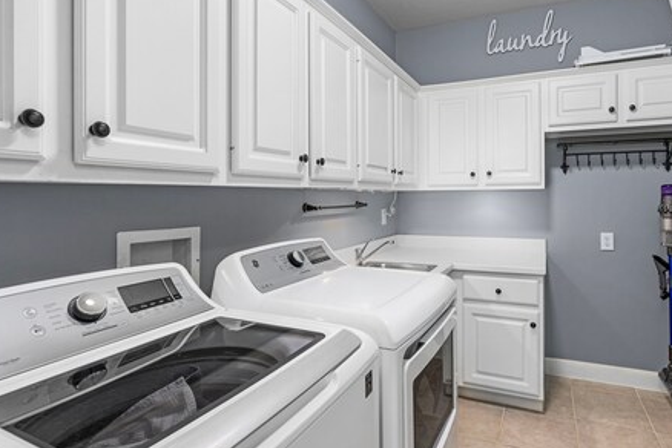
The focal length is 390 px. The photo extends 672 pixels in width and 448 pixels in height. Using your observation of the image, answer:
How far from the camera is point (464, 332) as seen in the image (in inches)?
97.1

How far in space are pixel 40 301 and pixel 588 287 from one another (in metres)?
2.93

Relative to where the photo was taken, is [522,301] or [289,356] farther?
[522,301]

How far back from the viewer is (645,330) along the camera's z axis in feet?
7.88

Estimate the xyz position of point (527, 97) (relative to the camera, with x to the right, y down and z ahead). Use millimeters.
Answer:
(1305, -862, 2394)

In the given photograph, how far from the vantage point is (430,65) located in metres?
3.08

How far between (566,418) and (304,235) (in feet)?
6.24

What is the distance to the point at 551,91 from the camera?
2316 millimetres

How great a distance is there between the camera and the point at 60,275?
1181mm

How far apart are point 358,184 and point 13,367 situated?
4.61 feet

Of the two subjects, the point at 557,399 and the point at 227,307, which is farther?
the point at 557,399

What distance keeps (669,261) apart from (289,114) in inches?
95.2

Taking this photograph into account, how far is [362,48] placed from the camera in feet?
6.37

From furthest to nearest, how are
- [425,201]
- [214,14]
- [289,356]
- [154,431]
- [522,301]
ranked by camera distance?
[425,201] → [522,301] → [214,14] → [289,356] → [154,431]

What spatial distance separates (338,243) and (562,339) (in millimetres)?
1815

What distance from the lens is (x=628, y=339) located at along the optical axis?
8.07 ft

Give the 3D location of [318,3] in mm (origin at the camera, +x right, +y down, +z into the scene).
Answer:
(-62, -904, 1546)

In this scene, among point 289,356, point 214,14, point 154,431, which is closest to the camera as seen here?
point 154,431

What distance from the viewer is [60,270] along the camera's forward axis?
1.19 meters

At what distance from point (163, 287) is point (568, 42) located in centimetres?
295

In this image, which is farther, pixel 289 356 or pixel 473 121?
pixel 473 121

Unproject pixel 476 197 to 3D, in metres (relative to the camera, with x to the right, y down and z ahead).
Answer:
(1.12, -0.22, 2.91)

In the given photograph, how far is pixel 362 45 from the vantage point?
1934 mm
